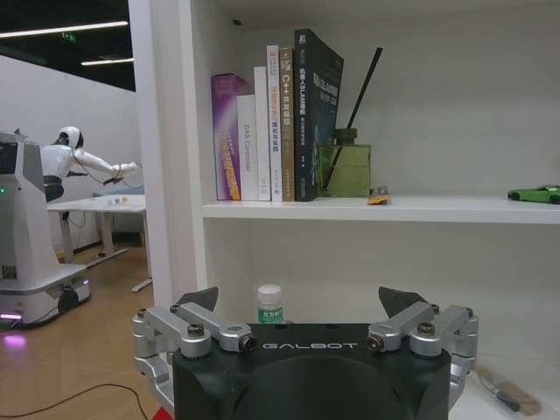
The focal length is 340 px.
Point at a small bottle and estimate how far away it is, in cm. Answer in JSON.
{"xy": [269, 295], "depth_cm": 55.8}
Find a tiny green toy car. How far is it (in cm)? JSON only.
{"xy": [547, 192], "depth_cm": 47.9}
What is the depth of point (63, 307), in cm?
252.2
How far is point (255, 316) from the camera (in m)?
0.81
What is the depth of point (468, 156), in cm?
65.6
